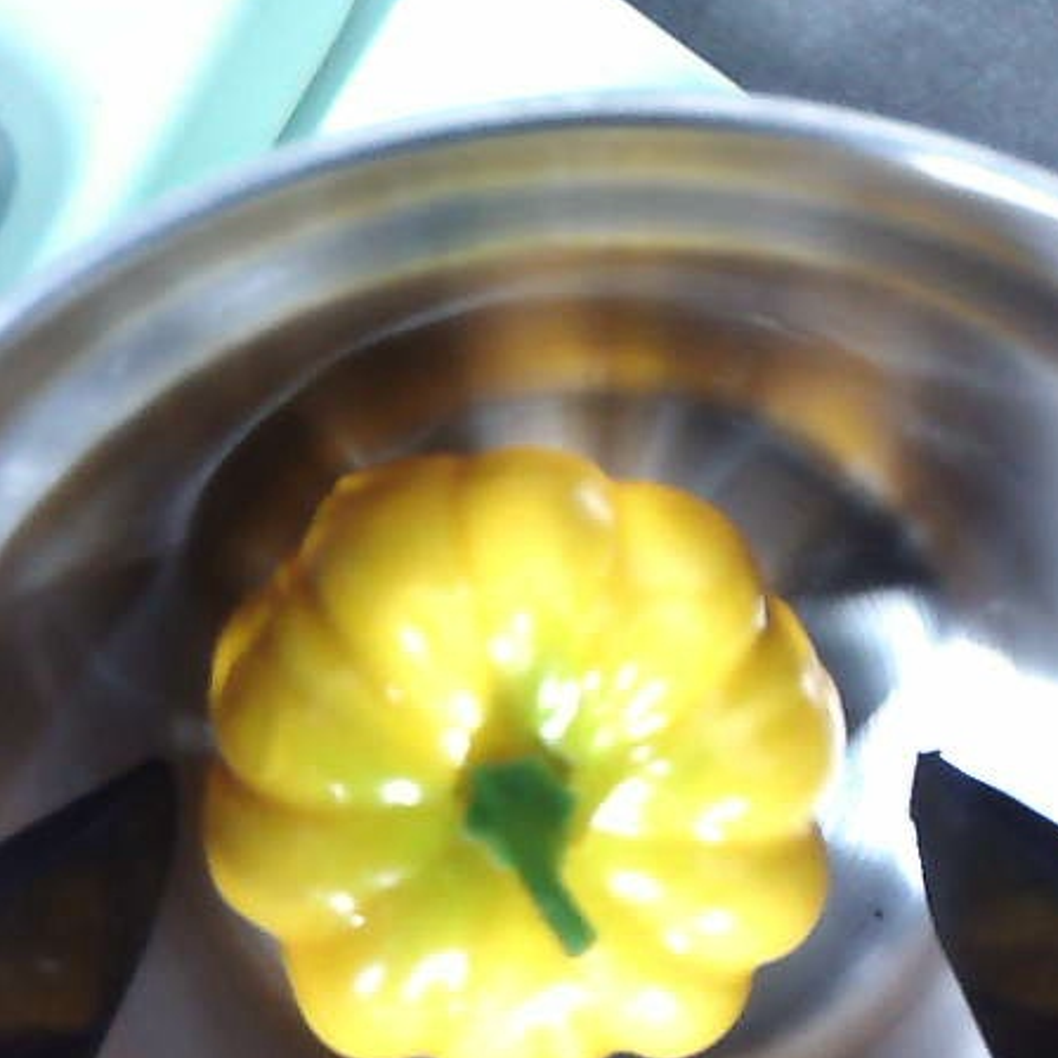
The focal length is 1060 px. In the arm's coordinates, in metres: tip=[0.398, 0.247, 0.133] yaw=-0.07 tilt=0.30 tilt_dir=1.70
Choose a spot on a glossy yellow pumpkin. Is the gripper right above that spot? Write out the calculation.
Glossy yellow pumpkin: at (520, 891)
Going straight down, the gripper lands at: (551, 790)
Offset right in the image: about -0.002 m
Offset up in the image: about -0.008 m
Image right, in the arm's axes = (cos(yaw), sin(yaw)) = (cos(-0.07), sin(-0.07)) = (0.998, -0.070)
Image up, in the arm's axes = (-sin(yaw), cos(yaw)) = (0.070, 0.998)
Move = offset right * image right + offset up * image up = -0.002 * (0.998, -0.070) + (-0.008) * (0.070, 0.998) = (-0.003, -0.008) m
Goal = tip + move = (0.398, 0.247) + (-0.003, -0.008) = (0.395, 0.239) m
Length of the move = sqrt((-0.003)^2 + (-0.008)^2) = 0.009 m
Lined up (within 0.02 m)? 0.009 < 0.02, so yes
